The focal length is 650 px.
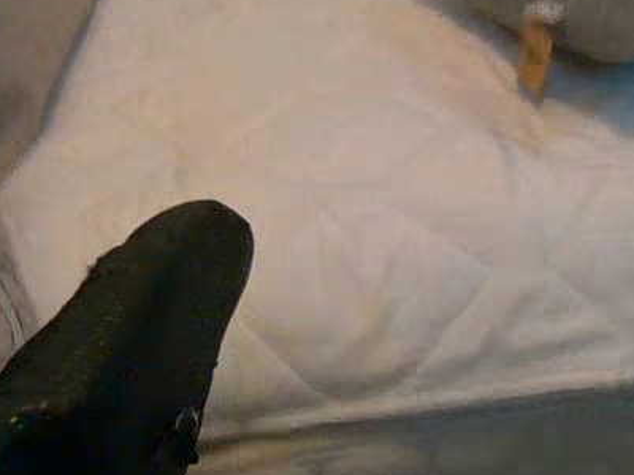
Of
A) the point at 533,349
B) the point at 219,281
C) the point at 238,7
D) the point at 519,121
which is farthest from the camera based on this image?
the point at 238,7

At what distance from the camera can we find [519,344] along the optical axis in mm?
372

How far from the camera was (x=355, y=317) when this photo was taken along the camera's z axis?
0.378 metres

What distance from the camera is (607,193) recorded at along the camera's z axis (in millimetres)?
401

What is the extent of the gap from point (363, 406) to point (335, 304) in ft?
0.197

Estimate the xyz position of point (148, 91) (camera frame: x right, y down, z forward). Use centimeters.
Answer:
(-14.1, -12.4, 55.4)

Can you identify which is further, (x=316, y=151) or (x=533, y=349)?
(x=316, y=151)

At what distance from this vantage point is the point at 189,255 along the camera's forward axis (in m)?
0.085

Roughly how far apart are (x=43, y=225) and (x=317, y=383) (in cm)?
21.4

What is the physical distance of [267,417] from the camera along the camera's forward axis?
1.228 ft

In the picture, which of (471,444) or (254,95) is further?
(254,95)

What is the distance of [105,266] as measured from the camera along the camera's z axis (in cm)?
8.3

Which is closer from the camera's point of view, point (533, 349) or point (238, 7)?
point (533, 349)

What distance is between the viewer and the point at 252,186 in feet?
1.457

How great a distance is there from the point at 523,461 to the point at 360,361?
13.5cm

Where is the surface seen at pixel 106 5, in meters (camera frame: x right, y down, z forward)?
(-0.223, -0.249, 0.702)

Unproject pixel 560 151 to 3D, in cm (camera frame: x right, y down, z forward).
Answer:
(17.0, -6.0, 43.0)

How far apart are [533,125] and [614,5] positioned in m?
0.101

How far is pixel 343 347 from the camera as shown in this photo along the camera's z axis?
0.374 metres

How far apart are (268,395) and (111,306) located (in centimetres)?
30.9

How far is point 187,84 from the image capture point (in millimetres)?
551

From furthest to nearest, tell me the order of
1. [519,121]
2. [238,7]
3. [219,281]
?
[238,7] > [519,121] > [219,281]

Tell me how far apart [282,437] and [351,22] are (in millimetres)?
387
